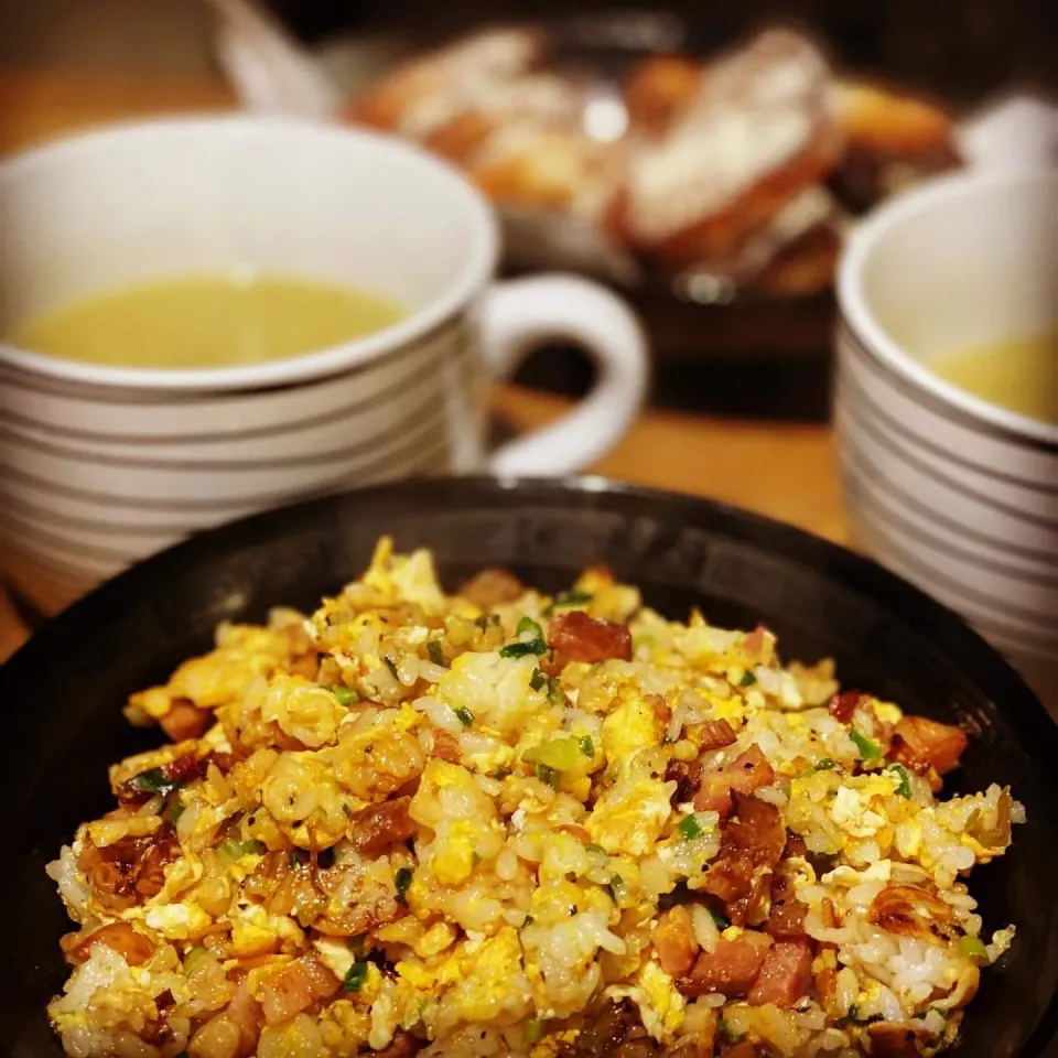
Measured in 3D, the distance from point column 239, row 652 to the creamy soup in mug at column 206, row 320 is 12.6cm.
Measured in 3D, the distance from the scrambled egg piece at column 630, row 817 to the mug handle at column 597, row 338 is 15.0cm.
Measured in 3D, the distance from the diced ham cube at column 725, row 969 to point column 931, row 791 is 5.3cm.
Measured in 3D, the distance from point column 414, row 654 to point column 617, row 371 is 12.4cm.
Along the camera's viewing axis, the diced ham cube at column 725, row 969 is 32.5cm out.
